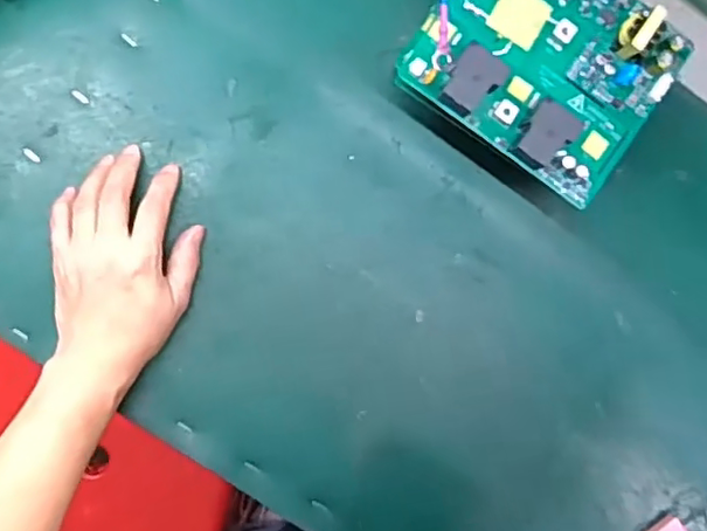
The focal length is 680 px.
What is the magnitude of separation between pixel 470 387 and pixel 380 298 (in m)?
0.086

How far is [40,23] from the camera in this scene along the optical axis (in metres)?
0.430

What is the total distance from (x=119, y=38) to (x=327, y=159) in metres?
0.150

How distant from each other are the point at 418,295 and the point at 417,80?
0.145 metres

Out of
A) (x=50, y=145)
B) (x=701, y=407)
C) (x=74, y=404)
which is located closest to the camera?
(x=74, y=404)

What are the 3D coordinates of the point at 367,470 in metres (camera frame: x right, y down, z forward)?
(0.010, 0.137, 0.449)

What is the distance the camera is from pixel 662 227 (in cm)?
47.1

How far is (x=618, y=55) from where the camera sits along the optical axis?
38.4 centimetres

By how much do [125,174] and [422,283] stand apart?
7.80 inches

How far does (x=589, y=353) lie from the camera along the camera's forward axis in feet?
1.533

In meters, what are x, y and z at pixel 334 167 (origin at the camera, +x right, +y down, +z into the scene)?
(-0.012, -0.063, 0.447)

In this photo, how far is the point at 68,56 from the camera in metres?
0.433

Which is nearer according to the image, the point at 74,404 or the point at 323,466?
the point at 74,404

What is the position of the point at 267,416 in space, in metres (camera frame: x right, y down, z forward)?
(-0.056, 0.100, 0.446)

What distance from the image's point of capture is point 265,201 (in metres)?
0.442

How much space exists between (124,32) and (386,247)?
8.42 inches

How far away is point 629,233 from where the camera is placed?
1.531ft

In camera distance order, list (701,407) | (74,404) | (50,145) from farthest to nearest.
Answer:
(701,407) > (50,145) > (74,404)

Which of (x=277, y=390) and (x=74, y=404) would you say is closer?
(x=74, y=404)

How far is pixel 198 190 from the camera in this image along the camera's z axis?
43.5cm

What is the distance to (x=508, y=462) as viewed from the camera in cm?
45.8

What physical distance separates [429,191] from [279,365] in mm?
152

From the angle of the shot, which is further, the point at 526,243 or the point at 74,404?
the point at 526,243
